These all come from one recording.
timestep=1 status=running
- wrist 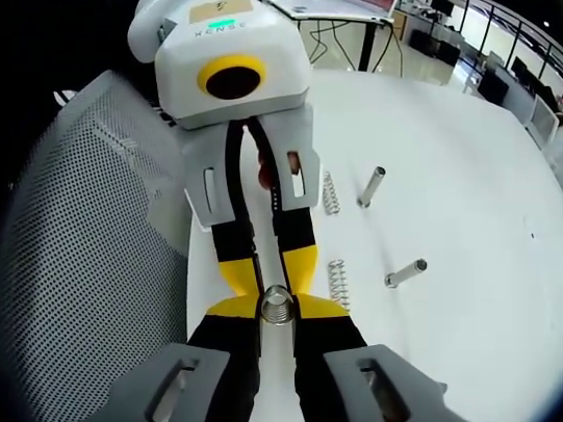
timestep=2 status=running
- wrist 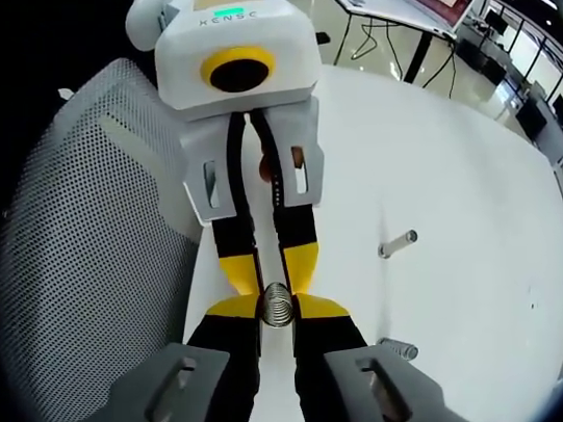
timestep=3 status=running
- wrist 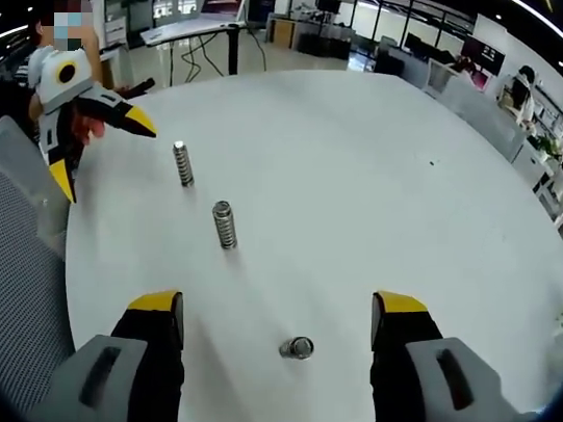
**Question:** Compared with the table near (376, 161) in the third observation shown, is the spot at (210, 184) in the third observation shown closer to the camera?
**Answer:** Yes.

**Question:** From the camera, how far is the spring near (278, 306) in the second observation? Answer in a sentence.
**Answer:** I'd estimate 0.112 m.

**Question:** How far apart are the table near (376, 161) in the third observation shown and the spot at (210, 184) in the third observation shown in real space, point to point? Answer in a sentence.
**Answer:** I'd say 0.251 m.

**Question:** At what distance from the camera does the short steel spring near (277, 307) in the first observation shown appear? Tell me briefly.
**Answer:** 0.118 m or so.

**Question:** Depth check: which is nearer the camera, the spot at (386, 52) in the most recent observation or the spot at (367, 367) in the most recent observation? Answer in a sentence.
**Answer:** The spot at (367, 367) in the most recent observation sits closer.

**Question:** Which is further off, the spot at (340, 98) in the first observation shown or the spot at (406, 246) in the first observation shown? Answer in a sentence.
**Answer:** The spot at (340, 98) in the first observation shown is further away.

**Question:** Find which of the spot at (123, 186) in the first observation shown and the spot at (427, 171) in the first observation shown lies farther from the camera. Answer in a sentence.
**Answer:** The spot at (427, 171) in the first observation shown, it's more distant.

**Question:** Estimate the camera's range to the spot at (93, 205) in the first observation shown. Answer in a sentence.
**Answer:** The spot at (93, 205) in the first observation shown sits about 0.142 m away.

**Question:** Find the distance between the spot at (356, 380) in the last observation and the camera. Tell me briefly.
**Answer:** Estimated at 0.135 m.

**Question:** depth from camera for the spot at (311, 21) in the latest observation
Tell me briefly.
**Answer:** Somewhere near 3.332 m.

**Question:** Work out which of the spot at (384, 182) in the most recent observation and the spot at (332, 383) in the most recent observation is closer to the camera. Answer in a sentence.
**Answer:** That would be the spot at (332, 383) in the most recent observation.

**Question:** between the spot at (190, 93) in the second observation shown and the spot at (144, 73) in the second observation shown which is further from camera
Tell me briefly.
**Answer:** Probably the spot at (144, 73) in the second observation shown.

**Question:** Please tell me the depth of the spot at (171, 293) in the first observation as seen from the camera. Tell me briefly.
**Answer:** Maybe 0.208 m.

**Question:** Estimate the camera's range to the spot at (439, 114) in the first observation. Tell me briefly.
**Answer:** Roughly 0.365 m.

